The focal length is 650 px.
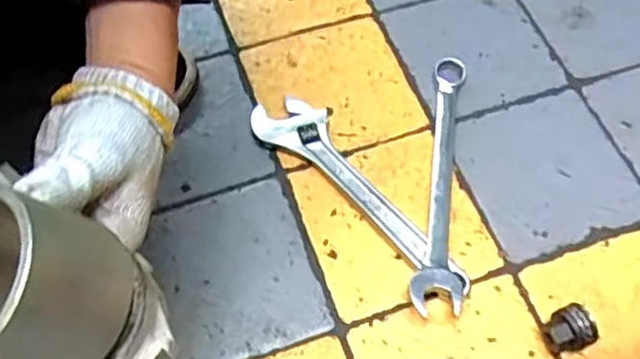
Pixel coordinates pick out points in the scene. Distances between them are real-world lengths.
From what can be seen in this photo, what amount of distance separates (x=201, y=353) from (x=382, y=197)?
0.200 meters

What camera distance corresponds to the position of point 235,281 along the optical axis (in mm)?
539

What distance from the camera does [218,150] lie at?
59.9cm

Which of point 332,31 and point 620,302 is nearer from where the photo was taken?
point 620,302

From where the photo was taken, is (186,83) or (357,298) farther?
(186,83)

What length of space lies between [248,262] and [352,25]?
0.277m

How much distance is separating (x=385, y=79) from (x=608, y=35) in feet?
0.789

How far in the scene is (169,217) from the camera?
0.564m

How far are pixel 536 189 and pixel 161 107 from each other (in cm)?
36.5

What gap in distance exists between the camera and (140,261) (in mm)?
304

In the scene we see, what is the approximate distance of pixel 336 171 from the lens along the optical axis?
0.580 meters

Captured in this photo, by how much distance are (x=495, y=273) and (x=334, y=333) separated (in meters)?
0.145

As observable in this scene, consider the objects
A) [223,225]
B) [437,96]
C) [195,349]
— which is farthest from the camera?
[437,96]

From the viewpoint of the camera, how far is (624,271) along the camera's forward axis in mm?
549

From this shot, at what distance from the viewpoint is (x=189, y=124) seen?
610mm

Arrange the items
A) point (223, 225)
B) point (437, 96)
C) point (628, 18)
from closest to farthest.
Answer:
point (223, 225), point (437, 96), point (628, 18)

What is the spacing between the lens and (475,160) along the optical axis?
0.594 metres

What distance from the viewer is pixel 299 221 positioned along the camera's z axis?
0.565 metres

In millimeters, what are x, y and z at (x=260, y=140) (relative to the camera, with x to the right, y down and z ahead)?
(-55, -36, 594)

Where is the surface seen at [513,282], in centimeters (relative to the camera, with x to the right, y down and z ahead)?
(16.1, 8.6, 54.1)

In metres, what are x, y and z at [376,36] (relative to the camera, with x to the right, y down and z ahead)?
(0.057, -0.146, 0.663)

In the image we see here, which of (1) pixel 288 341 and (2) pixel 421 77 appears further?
(2) pixel 421 77

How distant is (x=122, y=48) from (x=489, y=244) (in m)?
0.347
